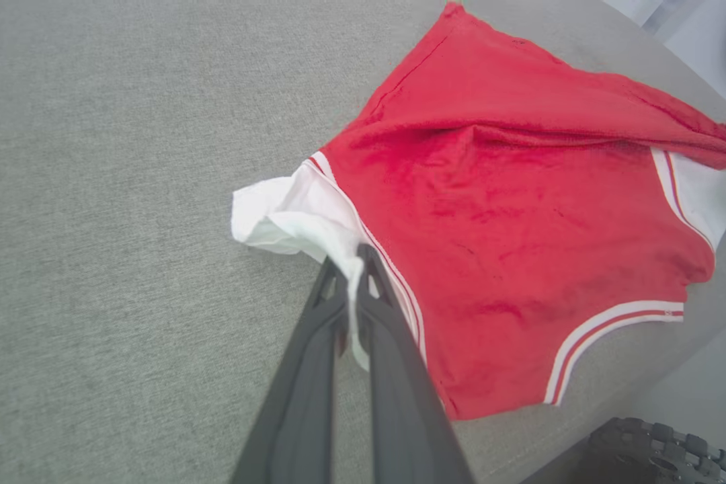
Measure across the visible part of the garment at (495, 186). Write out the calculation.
Physical size ≈ 27.4 cm
Opposite edges: (378, 88), (657, 320)
Size in pixels = √((657 − 378)² + (320 − 88)²) = 363 px
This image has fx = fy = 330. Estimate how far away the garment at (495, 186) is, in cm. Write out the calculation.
Depth = focal length × physical size ÷ size in pixels = 330 × 27.4 ÷ 363 = 24.9 cm
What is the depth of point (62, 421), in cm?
13.9
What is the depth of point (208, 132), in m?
0.219
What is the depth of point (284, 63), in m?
0.267
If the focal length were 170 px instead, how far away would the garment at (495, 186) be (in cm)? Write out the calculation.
Depth = focal length × physical size ÷ size in pixels = 170 × 27.4 ÷ 363 = 12.8 cm
